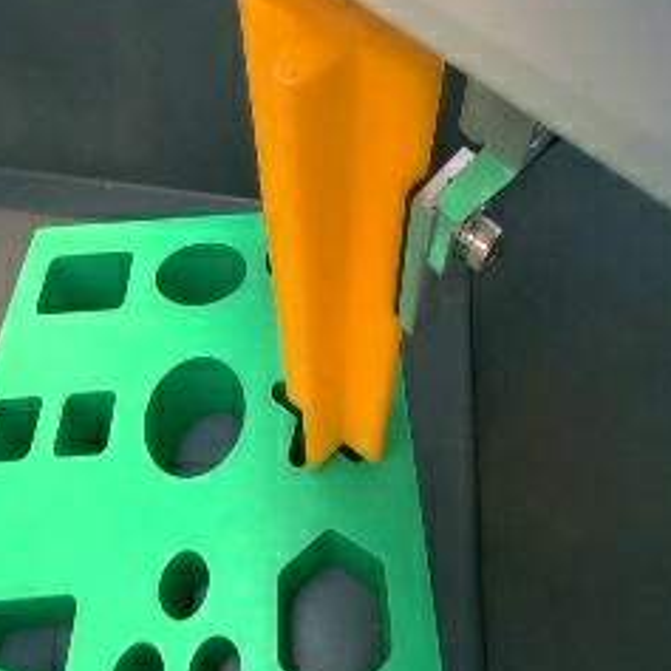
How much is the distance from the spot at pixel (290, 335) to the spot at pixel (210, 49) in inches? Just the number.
8.8
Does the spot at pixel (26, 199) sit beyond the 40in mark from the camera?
No.
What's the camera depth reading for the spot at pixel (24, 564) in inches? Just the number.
7.9
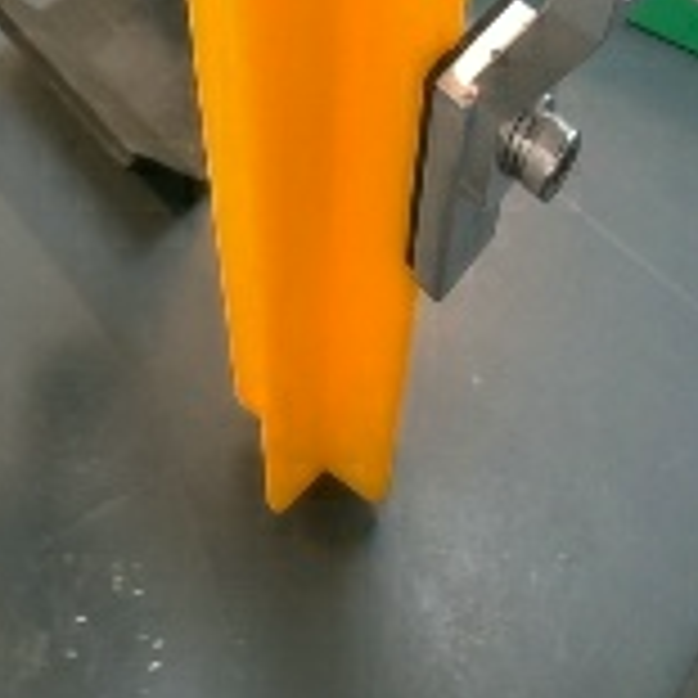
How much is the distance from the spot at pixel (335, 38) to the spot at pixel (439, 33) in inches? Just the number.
0.7
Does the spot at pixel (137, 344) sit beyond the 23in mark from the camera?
No.
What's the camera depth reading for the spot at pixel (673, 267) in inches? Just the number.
10.6
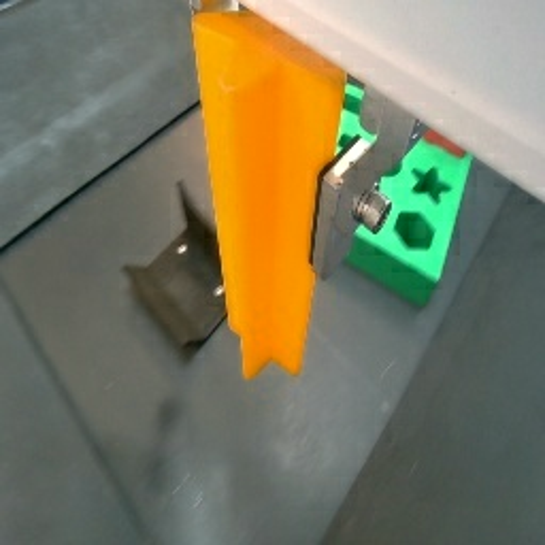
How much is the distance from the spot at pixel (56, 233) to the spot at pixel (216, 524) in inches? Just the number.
15.1
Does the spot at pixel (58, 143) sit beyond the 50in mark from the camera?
No.
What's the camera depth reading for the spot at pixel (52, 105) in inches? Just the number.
19.7
